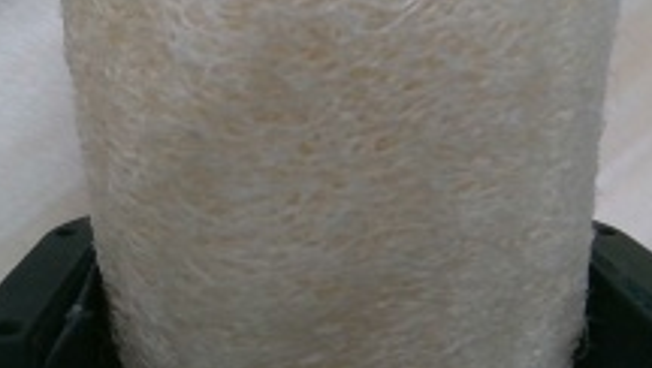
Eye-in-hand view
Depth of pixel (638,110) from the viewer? 14 cm.
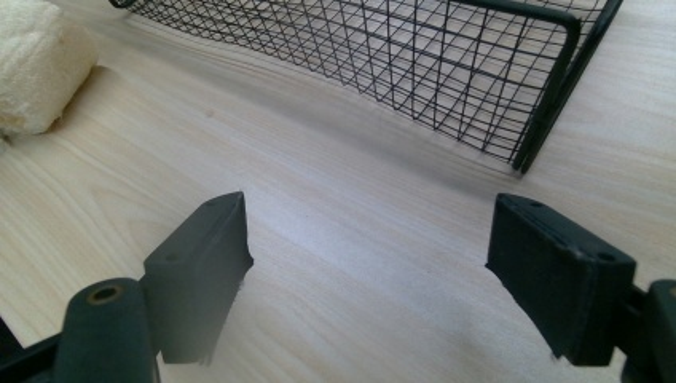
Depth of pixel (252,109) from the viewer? 22 cm.
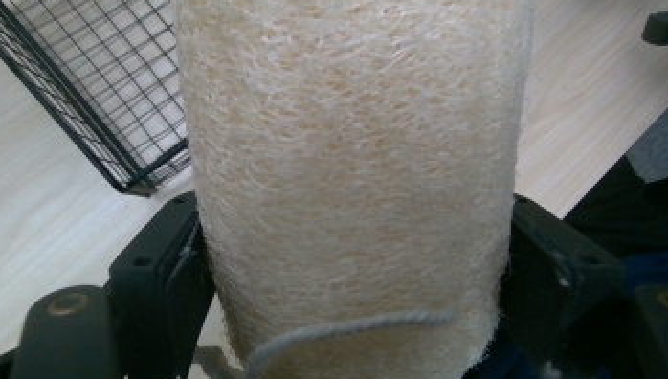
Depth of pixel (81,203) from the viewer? 24 cm.
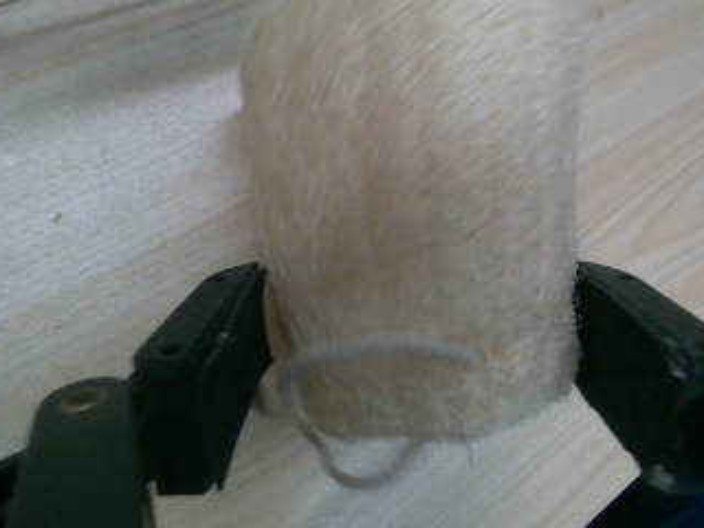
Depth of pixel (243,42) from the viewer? 12 cm.
